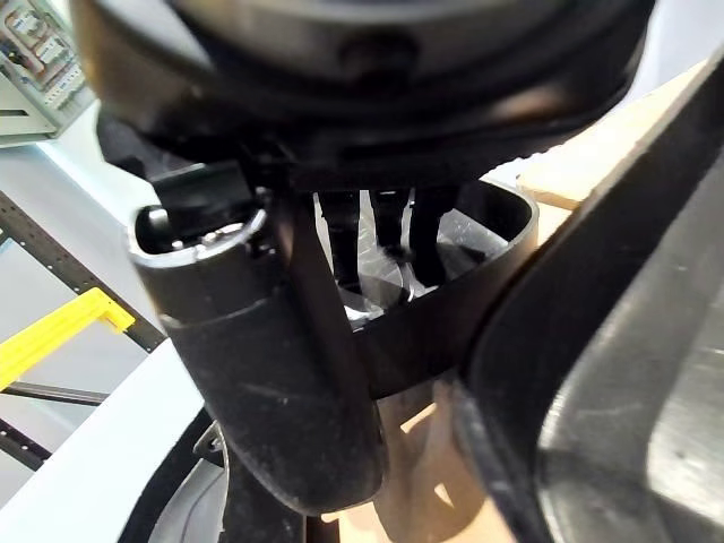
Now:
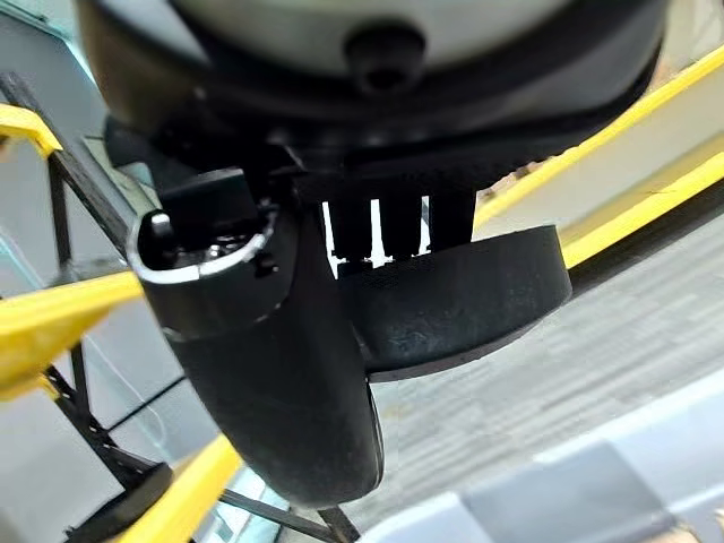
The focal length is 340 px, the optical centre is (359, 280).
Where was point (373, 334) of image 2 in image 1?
moved
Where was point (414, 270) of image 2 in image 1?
moved
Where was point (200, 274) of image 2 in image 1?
moved
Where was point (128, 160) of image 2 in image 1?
on the gripper
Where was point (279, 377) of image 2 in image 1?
on the gripper
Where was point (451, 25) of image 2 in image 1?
moved
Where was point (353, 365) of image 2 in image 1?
on the gripper
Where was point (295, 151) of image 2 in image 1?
on the gripper
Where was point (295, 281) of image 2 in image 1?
on the gripper
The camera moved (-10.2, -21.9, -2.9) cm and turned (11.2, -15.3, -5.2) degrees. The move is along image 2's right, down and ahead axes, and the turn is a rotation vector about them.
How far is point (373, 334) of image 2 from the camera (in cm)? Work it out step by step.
Match in image 1: it moved, so can't triangulate
Estimated depth ≈ 8.6 cm
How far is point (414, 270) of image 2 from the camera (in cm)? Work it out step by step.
Match in image 1: it moved, so can't triangulate
Estimated depth ≈ 9.2 cm
